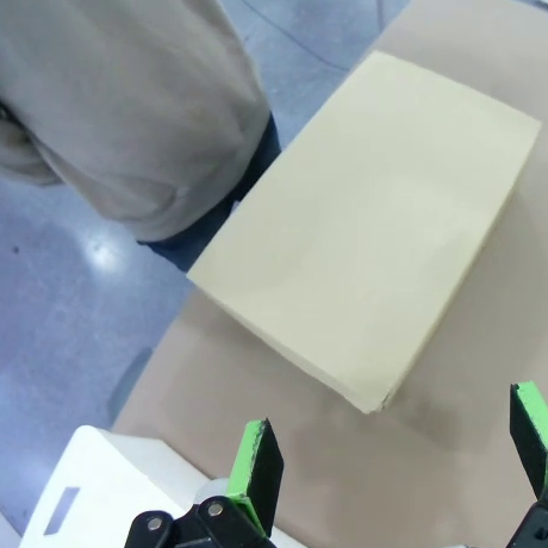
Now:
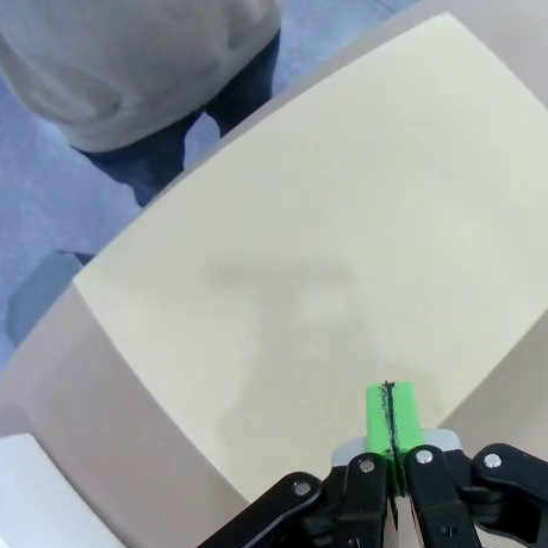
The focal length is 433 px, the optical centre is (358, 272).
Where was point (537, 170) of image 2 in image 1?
[466, 124]
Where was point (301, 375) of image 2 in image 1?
[351, 286]
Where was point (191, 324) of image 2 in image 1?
[273, 277]
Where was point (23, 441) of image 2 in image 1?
[156, 443]
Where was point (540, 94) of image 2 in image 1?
[475, 84]
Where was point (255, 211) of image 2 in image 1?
[295, 202]
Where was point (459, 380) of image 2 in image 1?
[456, 262]
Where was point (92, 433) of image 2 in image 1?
[214, 422]
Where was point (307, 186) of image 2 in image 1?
[322, 179]
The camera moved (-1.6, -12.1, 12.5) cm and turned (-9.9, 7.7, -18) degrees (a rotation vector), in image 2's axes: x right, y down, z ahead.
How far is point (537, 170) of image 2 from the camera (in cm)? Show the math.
Same point in image 1: (466, 124)
Lens distortion: too large to triangulate
Estimated depth ≈ 28.6 cm
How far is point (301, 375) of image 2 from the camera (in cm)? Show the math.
Same point in image 1: (351, 286)
Lens distortion: small
Corrected for the turn = (351, 286) rotated by (9.9, -7.7, 18) degrees = (301, 199)
Parallax in y = 199 − 375 = -176 px
Pixels from centre = 199 − 272 = -73 px
Depth = (focal length × move down − pixels from centre × move ahead) / parallax = (433 × (-12.1) − (-73) × 12.5) / (-176) = (-5239.3 − (-912.5)) / (-176) = -4326.8 / (-176) = 24.6 cm
